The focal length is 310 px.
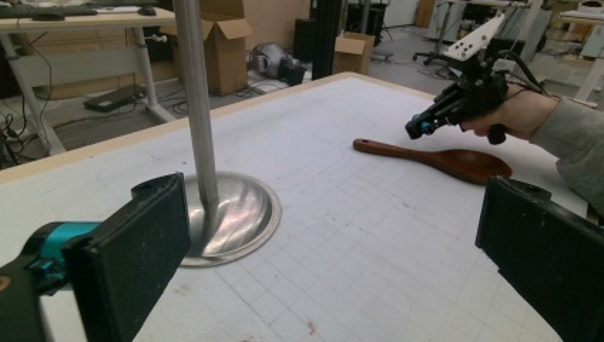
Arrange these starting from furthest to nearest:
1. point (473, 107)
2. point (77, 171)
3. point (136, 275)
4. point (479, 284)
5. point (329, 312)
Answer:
point (473, 107) > point (77, 171) > point (479, 284) > point (329, 312) > point (136, 275)

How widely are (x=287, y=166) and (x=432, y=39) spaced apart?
4.726 metres

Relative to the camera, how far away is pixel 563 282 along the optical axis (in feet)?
0.216

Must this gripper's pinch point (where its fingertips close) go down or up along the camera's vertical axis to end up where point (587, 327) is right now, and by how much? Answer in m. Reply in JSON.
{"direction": "down", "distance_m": 0.024}

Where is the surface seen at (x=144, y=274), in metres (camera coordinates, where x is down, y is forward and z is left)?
(0.022, 0.066, 0.034)

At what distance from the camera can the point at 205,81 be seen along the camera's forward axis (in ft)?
0.845

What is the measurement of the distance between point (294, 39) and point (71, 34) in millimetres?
2011

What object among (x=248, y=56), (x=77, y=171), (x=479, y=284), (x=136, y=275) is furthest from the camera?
(x=248, y=56)

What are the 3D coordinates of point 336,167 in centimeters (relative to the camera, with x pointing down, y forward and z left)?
(-0.5, 42.2, -4.7)

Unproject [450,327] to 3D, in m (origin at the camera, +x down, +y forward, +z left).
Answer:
(0.121, 0.238, -0.115)

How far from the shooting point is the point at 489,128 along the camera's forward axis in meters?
0.437

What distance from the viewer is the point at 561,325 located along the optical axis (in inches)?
2.61

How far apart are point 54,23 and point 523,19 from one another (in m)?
3.949

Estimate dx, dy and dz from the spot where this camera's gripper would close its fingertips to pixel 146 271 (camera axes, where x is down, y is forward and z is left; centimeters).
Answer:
(1.4, -4.7, 4.3)

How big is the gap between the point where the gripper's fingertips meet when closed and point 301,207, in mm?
236

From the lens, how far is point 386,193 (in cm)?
37.9

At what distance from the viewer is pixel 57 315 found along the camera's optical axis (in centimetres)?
22.7

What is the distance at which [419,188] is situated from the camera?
0.392 meters

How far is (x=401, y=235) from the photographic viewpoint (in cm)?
31.9

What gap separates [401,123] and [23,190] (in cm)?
55.0

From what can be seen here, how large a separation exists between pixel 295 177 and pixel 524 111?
315 millimetres

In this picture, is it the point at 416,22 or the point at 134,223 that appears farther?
the point at 416,22

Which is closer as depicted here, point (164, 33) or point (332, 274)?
point (332, 274)

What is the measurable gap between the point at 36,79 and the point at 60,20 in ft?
1.794

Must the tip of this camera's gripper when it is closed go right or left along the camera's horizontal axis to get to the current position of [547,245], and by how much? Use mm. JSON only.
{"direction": "right", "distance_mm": 46}

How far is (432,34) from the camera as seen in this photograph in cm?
424.5

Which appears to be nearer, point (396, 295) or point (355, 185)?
point (396, 295)
